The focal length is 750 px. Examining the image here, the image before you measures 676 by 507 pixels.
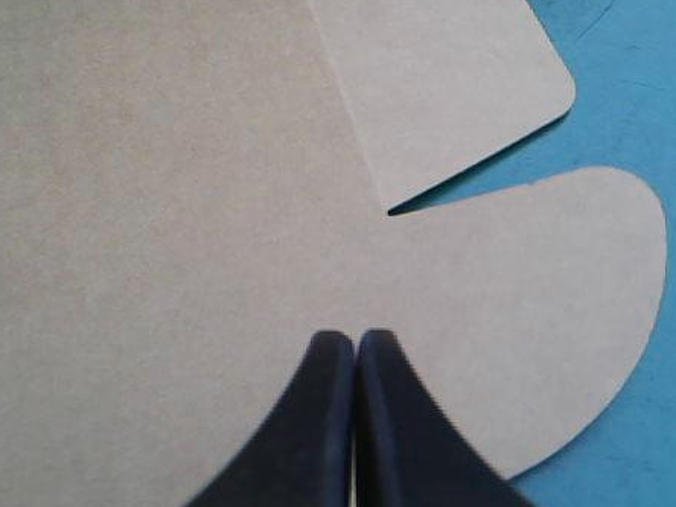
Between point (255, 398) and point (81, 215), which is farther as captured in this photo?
point (81, 215)

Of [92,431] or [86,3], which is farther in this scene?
[86,3]

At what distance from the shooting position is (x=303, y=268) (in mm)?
273

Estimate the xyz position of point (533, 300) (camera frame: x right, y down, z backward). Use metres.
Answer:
(0.069, 0.016, -0.268)

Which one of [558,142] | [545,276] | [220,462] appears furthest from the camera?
[558,142]

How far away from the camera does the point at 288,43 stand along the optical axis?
12.90 inches

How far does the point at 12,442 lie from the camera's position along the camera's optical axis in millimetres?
244

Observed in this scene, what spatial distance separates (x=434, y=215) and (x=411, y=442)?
0.664 feet

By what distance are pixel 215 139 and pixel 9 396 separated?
119mm

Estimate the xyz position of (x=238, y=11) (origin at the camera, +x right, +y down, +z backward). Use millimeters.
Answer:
(-46, -111, -337)

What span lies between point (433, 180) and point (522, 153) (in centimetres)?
3.9

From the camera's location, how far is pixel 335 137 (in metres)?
0.302

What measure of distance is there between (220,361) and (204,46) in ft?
0.481

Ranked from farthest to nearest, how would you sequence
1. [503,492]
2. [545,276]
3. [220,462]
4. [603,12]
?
[603,12] → [545,276] → [220,462] → [503,492]

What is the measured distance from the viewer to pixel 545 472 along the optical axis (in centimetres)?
24.1

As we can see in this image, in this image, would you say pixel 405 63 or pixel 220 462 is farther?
pixel 405 63

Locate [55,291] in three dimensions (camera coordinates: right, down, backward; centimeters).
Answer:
(-9.9, 1.3, -26.9)

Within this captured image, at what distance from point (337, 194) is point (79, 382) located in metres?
0.112

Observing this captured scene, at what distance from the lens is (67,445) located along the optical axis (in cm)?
24.4

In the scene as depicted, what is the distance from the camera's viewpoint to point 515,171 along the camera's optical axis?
0.294 metres

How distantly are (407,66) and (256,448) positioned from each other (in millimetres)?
259

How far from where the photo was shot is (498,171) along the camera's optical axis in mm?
294

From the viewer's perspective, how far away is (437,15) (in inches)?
13.24
